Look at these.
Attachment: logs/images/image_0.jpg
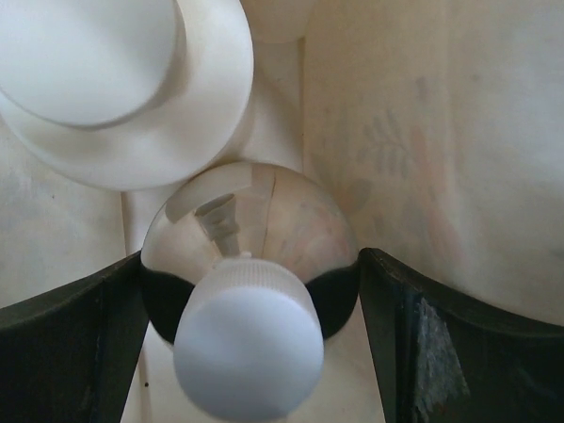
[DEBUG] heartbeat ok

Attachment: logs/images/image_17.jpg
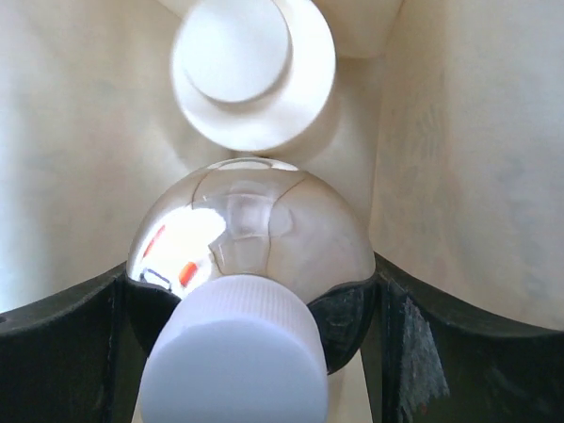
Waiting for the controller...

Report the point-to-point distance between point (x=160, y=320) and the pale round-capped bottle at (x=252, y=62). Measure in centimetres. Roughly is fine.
9 cm

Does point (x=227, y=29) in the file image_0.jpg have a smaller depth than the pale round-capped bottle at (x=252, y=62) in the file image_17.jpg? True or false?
True

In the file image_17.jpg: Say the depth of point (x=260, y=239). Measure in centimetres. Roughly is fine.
9 cm

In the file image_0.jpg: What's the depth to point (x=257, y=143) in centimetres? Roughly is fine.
22 cm

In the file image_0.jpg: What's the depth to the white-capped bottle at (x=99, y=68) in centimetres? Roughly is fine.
7 cm

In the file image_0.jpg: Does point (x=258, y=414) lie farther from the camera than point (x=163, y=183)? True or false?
False

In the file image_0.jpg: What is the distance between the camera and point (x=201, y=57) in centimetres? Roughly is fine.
8 cm

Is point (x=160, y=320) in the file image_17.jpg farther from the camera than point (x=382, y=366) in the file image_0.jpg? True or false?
False

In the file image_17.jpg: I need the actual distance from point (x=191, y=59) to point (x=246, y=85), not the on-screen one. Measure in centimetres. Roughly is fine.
2 cm

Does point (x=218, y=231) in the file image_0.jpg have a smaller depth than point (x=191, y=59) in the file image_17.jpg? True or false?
True

